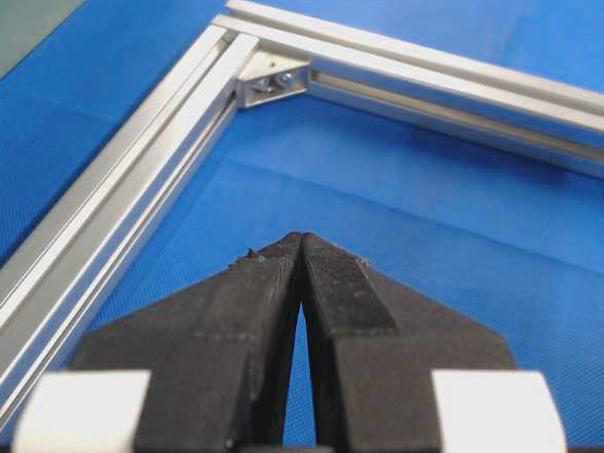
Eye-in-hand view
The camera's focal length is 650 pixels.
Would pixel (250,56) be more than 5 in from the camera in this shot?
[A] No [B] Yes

[B]

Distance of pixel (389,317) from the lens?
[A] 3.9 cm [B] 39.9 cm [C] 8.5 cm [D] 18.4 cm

[C]

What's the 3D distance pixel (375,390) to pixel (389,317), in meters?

0.019 m

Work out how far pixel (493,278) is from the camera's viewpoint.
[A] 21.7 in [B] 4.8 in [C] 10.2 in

[C]

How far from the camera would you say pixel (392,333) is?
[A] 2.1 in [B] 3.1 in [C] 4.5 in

[B]

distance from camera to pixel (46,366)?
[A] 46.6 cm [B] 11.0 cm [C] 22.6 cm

[C]

